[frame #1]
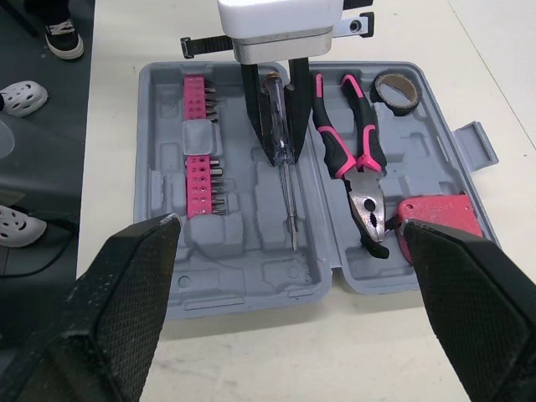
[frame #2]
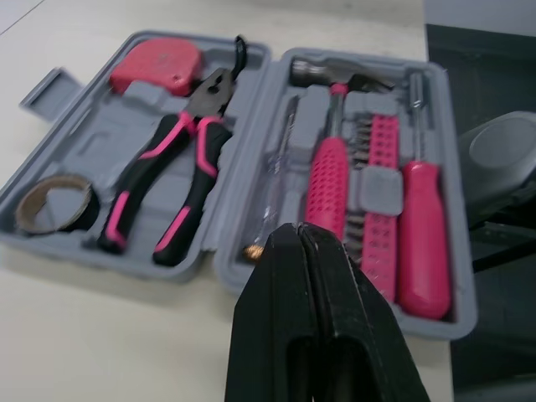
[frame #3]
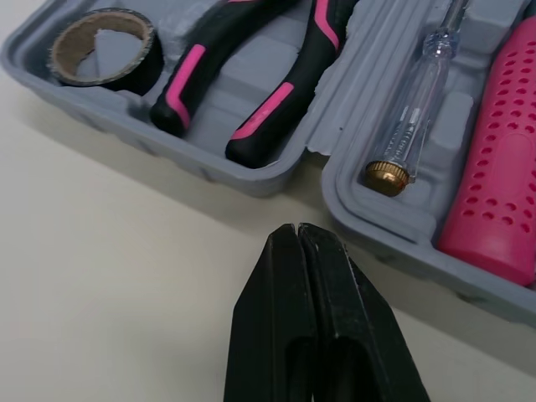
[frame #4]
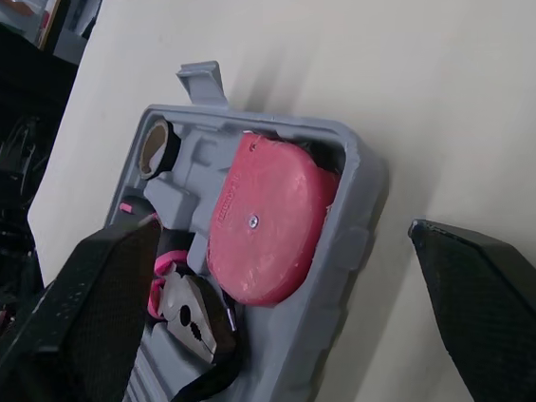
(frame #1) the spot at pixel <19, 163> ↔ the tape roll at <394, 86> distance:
37.0 cm
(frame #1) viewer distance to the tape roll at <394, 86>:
29.6 cm
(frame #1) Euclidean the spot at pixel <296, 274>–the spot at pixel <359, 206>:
6.7 cm
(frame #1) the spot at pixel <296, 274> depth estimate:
21.4 cm
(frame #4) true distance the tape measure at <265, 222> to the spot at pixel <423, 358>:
6.2 cm
